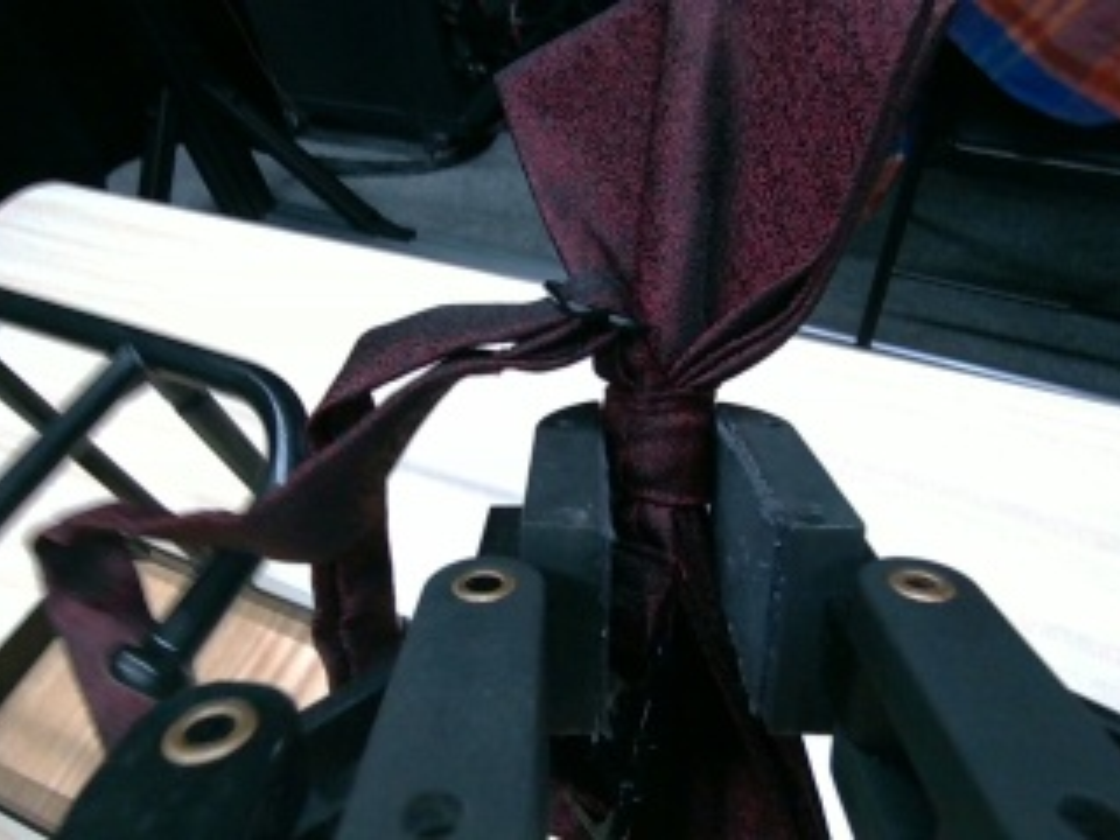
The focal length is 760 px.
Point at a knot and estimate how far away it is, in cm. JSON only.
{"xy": [659, 421], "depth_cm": 9.5}
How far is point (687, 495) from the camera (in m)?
0.10
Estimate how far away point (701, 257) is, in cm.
9.2
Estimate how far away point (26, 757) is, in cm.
28.2
